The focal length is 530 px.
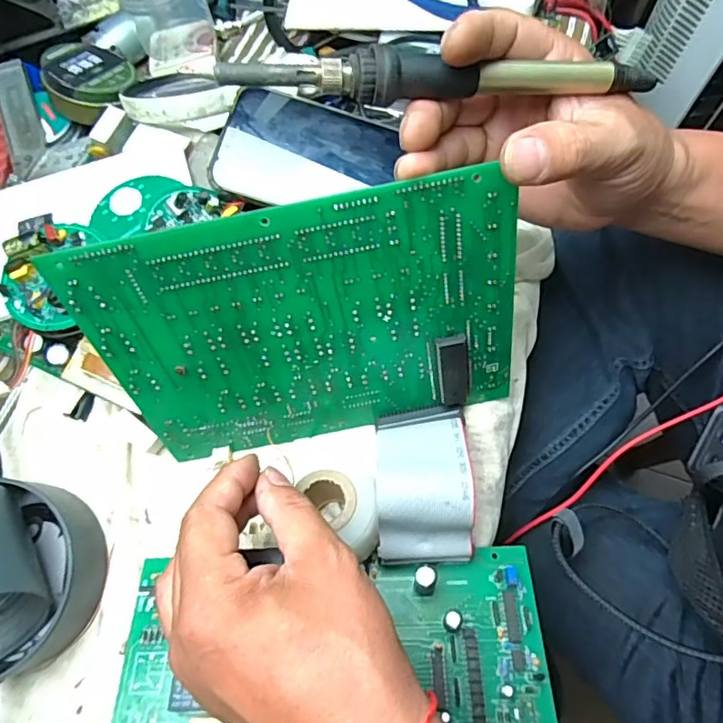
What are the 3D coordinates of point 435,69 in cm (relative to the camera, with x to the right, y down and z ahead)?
(3.1, -12.1, 21.8)

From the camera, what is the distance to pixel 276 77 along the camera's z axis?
214 millimetres

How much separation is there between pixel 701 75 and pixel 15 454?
0.794 metres

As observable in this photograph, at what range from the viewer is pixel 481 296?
0.911ft

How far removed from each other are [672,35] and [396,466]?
679 mm

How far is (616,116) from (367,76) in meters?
0.112

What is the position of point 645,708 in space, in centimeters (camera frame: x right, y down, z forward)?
(21.0, 25.7, 39.3)

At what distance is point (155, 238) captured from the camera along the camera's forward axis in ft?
0.773

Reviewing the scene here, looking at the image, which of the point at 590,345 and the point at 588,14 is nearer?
the point at 590,345

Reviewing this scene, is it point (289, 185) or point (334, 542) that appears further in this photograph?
point (289, 185)

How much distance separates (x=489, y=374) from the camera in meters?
0.322

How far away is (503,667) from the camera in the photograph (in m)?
0.283

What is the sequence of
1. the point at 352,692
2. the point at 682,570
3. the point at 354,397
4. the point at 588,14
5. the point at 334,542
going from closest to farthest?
1. the point at 352,692
2. the point at 334,542
3. the point at 354,397
4. the point at 682,570
5. the point at 588,14

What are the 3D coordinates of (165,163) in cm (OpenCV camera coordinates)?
(-13.6, -13.8, 37.0)

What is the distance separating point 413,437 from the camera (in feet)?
1.012

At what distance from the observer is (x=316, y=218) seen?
0.237 meters

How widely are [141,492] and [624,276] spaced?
0.366 metres

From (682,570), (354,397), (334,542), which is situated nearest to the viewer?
(334,542)

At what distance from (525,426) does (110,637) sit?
0.307 meters

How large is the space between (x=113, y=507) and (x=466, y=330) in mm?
246

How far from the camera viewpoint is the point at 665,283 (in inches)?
15.19

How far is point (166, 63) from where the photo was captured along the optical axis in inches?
16.78

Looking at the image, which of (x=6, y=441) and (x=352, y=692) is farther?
(x=6, y=441)
